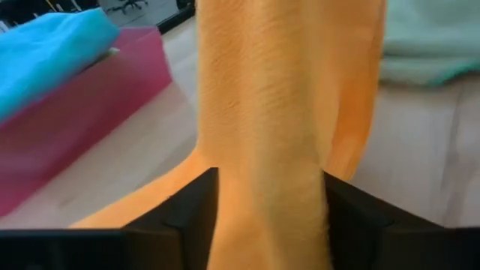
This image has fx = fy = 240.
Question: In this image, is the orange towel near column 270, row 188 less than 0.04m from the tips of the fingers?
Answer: Yes

